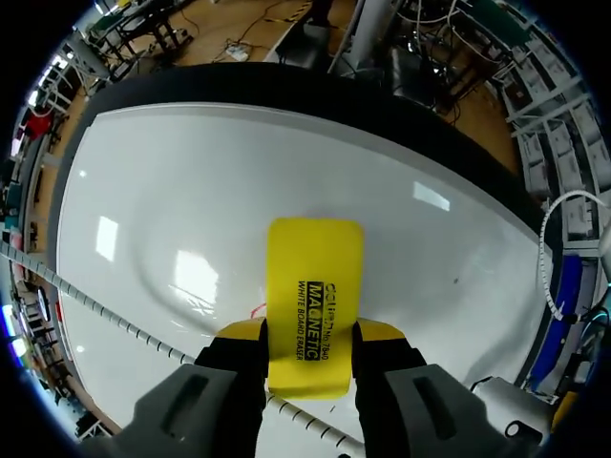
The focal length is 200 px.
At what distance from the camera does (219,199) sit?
137mm

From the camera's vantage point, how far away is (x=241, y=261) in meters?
0.136

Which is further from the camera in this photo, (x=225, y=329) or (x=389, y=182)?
(x=389, y=182)

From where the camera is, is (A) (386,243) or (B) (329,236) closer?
(B) (329,236)

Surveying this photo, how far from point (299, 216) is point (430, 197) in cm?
10.9

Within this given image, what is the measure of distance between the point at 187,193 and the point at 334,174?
116 mm

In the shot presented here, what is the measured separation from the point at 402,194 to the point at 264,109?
0.433 ft

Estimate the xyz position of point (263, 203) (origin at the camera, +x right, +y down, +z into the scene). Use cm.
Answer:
(-3.3, -2.1, 13.9)

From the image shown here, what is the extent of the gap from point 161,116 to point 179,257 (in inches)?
5.76

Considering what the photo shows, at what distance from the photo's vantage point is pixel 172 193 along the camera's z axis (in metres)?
0.136

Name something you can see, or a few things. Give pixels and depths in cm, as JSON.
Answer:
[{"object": "eraser", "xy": [314, 297], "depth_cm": 9.2}]

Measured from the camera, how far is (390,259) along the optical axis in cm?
14.1

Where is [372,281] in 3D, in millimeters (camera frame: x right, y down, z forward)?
(45, 35, 140)

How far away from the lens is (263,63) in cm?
14.6

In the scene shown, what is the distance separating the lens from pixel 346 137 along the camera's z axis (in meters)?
0.144

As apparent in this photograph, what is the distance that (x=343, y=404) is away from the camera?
0.438 ft

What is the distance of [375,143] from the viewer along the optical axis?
0.145 metres
